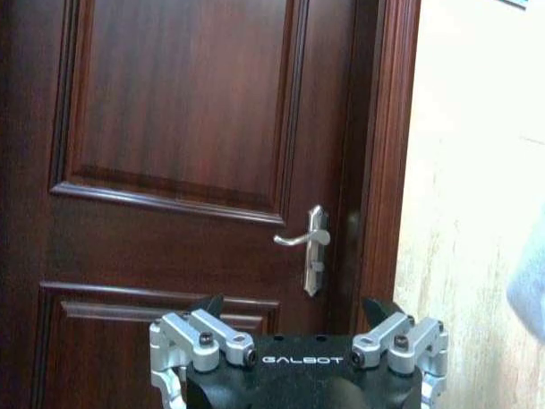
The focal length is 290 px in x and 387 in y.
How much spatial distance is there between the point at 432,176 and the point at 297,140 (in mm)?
287

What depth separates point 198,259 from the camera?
1.973 feet

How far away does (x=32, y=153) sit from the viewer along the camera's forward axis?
538mm

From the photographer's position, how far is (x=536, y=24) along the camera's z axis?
2.097 feet

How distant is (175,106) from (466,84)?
1.998 feet

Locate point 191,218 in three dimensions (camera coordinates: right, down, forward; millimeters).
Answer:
(-167, 22, 597)

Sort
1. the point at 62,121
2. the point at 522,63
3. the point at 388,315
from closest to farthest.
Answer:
the point at 388,315, the point at 62,121, the point at 522,63

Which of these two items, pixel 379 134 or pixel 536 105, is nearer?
pixel 379 134

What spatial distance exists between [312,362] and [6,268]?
65.2cm

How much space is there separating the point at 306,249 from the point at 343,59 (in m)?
0.333

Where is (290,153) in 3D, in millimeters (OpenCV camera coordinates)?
(39, -84, 635)

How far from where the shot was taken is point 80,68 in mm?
549

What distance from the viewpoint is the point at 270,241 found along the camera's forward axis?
0.629 meters

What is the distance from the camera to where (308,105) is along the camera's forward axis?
25.25 inches

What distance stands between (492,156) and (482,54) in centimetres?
16.7

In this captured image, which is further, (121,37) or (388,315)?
(121,37)

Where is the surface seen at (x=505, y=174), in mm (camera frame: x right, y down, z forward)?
(516, -51, 628)

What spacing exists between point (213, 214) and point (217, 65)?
23.0 centimetres

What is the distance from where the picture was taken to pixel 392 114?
21.81 inches

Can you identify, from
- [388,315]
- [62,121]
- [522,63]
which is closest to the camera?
[388,315]

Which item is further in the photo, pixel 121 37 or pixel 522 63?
pixel 522 63

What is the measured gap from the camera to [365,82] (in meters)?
0.603

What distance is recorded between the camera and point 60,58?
54.2 cm
